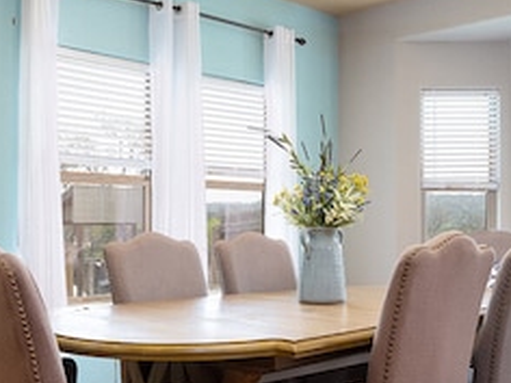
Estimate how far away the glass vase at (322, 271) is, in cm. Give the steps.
Edge pixels: (322, 227), (322, 305)
Physical size ~ 29.3 cm
Apparent size = 305 - 227 = 78 px
Focal length ~ 700 px
Depth = focal length * physical size / apparent size = 700 * 29.3 / 78 = 262.9 cm
